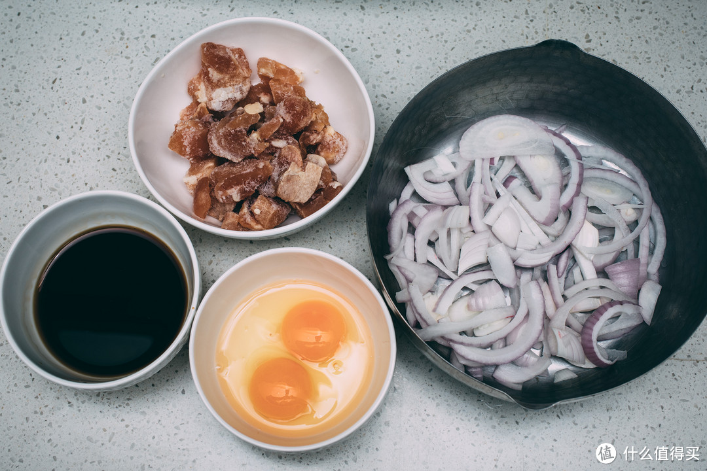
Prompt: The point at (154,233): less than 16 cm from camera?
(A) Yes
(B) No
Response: (B) No

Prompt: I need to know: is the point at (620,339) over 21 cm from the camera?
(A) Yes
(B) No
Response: (A) Yes

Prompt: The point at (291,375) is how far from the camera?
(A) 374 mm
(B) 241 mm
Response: (A) 374 mm

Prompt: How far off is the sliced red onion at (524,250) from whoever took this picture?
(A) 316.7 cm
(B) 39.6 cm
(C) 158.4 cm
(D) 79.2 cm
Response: (B) 39.6 cm

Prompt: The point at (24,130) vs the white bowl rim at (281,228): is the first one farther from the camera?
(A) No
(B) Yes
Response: (B) Yes

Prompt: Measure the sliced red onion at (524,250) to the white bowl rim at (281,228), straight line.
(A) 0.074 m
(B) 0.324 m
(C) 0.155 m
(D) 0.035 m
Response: (C) 0.155 m

